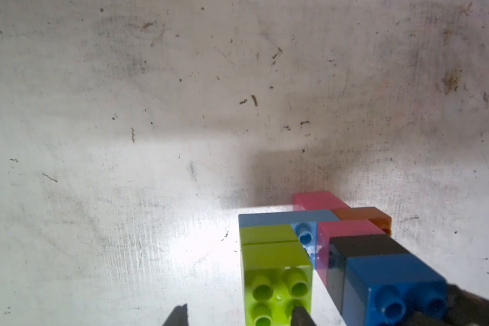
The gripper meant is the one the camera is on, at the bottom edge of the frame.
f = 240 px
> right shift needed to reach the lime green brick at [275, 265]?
yes
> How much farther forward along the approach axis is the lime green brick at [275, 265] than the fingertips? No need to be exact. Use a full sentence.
The forward offset of the lime green brick at [275, 265] from the gripper's fingertips along the gripper's pointing direction is 0.02 m.
